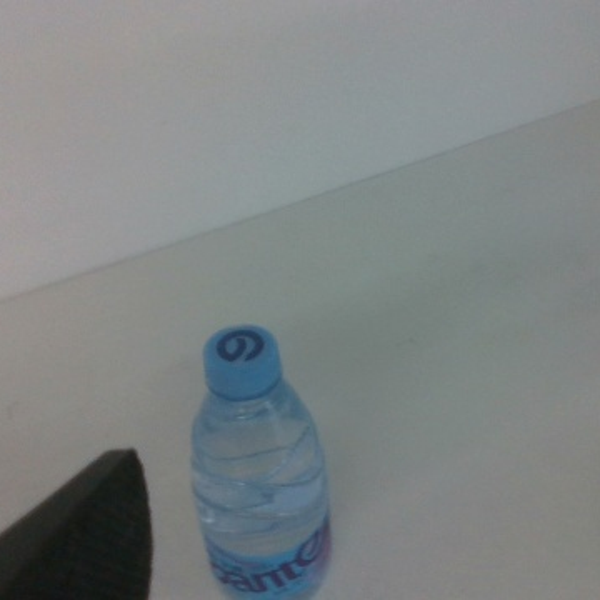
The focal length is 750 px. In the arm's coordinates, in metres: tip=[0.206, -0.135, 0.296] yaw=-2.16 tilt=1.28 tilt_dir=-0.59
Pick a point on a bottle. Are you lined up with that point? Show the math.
Bottle: at (259, 482)
Going straight down, the gripper lands: below the image
Gap right in the image: about -0.048 m
Gap up in the image: about 0.135 m
Image right, in the arm's axes = (cos(yaw), sin(yaw)) = (cos(-2.16), sin(-2.16)) = (-0.556, -0.831)
Image up, in the arm's axes = (-sin(yaw), cos(yaw)) = (0.831, -0.556)
Move = gap right * image right + gap up * image up = -0.048 * (-0.556, -0.831) + 0.135 * (0.831, -0.556) = (0.139, -0.035) m
Goal = tip + move = (0.206, -0.135) + (0.139, -0.035) = (0.345, -0.170) m
Distance to move = sqrt(0.139^2 + (-0.035)^2) = 0.143 m
Lined up (within 0.02 m)? 0.143 >= 0.02, so no
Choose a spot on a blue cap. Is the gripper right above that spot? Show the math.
Blue cap: at (240, 355)
Going straight down, the gripper lands: below the image
Gap right in the image: about -0.054 m
Gap up in the image: about 0.160 m
Image right, in the arm's axes = (cos(yaw), sin(yaw)) = (cos(-2.16), sin(-2.16)) = (-0.556, -0.831)
Image up, in the arm's axes = (-sin(yaw), cos(yaw)) = (0.831, -0.556)
Move = gap right * image right + gap up * image up = -0.054 * (-0.556, -0.831) + 0.160 * (0.831, -0.556) = (0.163, -0.044) m
Goal = tip + move = (0.206, -0.135) + (0.163, -0.044) = (0.369, -0.179) m
Distance to move = sqrt(0.163^2 + (-0.044)^2) = 0.169 m
Lined up (within 0.02 m)? 0.169 >= 0.02, so no
